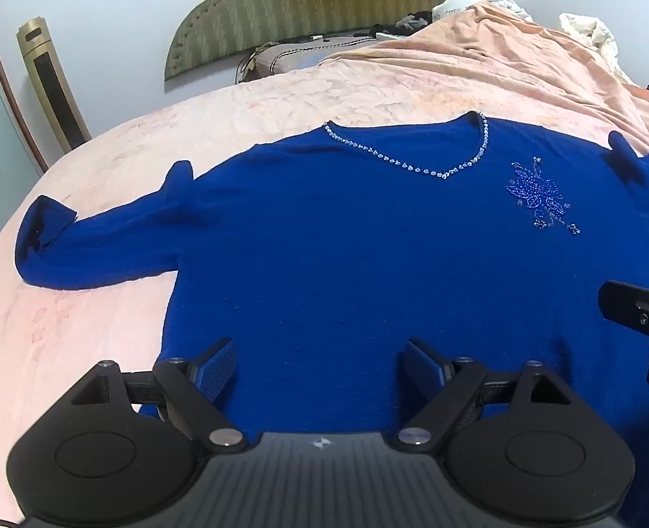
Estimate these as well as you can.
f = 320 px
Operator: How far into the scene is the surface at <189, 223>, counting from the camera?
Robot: approx. 0.269 meters
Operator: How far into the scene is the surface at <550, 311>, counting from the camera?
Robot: approx. 0.163 meters
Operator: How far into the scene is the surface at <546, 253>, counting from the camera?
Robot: approx. 0.193 meters
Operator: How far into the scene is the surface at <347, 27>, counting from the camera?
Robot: approx. 1.231 meters
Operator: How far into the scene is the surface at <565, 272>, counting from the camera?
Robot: approx. 0.179 meters
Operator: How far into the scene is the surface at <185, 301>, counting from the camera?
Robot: approx. 0.208 meters
